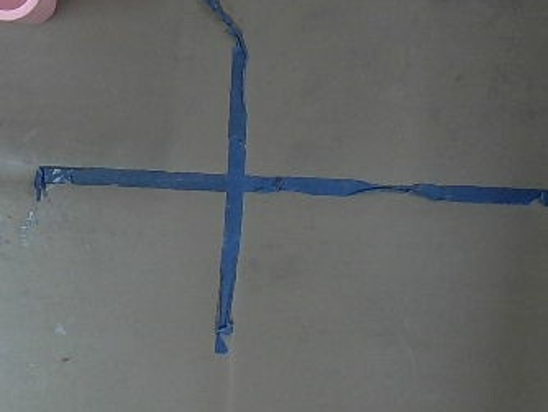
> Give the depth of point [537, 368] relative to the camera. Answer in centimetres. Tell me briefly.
Point [537, 368] has a depth from the camera of 48.0 centimetres.
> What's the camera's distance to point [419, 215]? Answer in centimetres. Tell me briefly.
Along the camera's viewing axis, point [419, 215] is 45.8 centimetres out.
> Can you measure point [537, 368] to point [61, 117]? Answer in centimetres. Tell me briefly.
In the real scene, point [537, 368] and point [61, 117] are separated by 32.0 centimetres, point to point.
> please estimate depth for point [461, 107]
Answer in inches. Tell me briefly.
The depth of point [461, 107] is 17.9 inches.
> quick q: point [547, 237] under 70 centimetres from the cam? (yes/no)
Yes.
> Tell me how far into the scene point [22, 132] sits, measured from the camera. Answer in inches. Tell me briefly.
The z-distance from the camera to point [22, 132] is 16.6 inches.
